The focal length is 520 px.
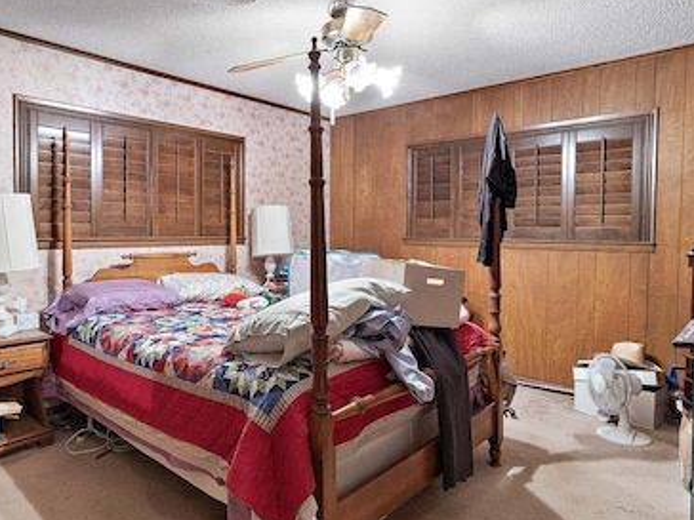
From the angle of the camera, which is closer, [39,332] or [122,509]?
[122,509]

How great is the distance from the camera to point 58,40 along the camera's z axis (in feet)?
10.7

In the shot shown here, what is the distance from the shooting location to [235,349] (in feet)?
6.86

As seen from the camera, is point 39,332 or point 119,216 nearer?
point 39,332

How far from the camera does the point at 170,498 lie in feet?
7.92

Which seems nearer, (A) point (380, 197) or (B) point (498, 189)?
(B) point (498, 189)

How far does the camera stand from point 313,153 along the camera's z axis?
1824 mm

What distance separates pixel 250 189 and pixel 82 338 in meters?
2.37

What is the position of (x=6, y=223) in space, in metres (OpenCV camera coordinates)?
(-1.95, -0.21, 2.73)

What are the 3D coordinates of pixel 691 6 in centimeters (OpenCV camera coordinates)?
(191, -143, 319)

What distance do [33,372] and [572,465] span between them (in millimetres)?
3117

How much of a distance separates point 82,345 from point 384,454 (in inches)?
72.2

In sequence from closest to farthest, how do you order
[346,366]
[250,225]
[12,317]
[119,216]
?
[346,366] → [12,317] → [119,216] → [250,225]

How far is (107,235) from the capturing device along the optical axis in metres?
3.70

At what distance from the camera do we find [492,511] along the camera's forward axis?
8.09 ft

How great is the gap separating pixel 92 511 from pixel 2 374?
1.04m

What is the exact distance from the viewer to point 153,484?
8.28 feet

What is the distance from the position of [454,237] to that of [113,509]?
361cm

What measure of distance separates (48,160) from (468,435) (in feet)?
10.3

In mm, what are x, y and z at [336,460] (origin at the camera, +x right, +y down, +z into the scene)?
(-50, 728, 1877)

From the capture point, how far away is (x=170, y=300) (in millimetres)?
3489

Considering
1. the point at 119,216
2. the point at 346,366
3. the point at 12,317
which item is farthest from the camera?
the point at 119,216

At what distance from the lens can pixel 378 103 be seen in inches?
204
